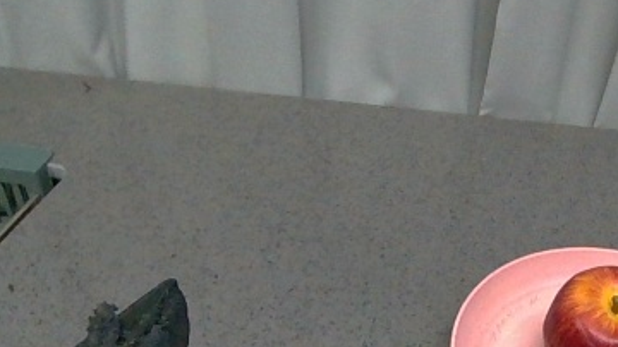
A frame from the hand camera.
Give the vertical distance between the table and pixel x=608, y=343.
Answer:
6.7 cm
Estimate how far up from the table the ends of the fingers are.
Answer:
28.3 cm
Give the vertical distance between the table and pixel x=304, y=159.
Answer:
0.0 cm
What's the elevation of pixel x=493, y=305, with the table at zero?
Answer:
2.0 cm
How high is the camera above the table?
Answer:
35.4 cm
